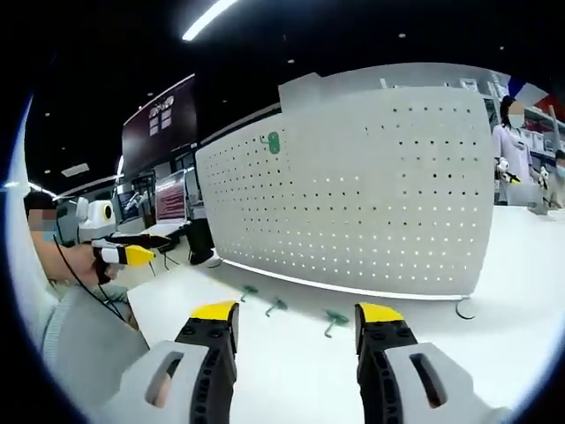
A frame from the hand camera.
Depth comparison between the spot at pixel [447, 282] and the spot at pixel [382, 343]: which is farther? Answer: It would be the spot at pixel [447, 282].
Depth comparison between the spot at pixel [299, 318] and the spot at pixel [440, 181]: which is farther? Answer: It would be the spot at pixel [299, 318].
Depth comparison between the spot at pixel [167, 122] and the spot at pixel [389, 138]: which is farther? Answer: It would be the spot at pixel [167, 122].
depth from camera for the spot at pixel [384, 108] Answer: Somewhere near 22.6 cm.
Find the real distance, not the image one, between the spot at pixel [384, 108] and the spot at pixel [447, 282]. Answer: roughly 31.8 cm
